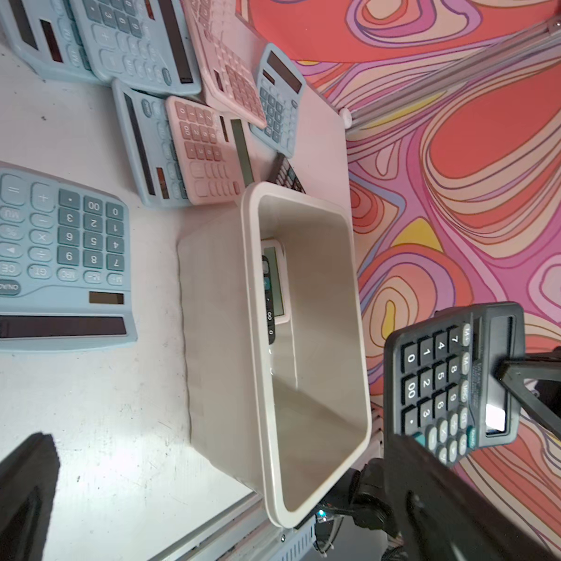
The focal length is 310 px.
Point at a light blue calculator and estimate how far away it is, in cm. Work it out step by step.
Position in the image: (53, 291)
Endpoints: (57, 181), (57, 351)
Size in pixels = 351 − 181 = 170 px
True size ≈ 14.2 cm
Distance from the camera = focal length × true size ÷ size in pixels = 310 × 14.2 ÷ 170 = 25.9 cm
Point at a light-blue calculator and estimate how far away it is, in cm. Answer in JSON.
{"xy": [140, 111], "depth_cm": 33.9}
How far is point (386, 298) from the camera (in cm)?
79.9
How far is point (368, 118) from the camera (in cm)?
84.9
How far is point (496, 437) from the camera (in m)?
0.276
